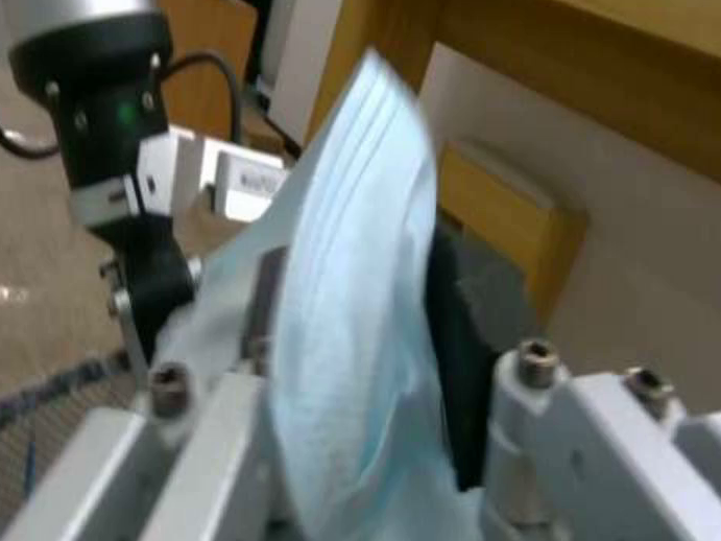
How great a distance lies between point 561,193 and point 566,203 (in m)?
0.151

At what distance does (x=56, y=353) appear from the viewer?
0.833 m

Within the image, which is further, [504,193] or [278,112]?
[278,112]

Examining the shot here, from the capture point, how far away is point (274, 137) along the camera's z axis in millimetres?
2168

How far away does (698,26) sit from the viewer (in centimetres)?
86.2

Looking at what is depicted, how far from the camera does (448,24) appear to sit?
164.0 cm

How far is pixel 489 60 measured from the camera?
155.2 cm

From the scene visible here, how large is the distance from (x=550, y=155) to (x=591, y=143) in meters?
0.117

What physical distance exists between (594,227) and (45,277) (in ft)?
4.482

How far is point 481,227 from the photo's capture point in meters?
1.376

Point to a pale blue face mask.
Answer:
(356,314)

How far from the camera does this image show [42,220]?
3.683 ft

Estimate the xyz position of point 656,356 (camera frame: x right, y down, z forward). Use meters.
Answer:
(0.755, 0.164, 1.335)

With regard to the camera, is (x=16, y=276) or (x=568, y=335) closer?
(x=16, y=276)

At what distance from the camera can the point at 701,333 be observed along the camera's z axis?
127.4cm

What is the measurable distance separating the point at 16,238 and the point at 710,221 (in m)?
1.589

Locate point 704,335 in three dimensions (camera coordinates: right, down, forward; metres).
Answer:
(0.832, 0.118, 1.269)

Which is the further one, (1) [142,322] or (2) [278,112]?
(2) [278,112]
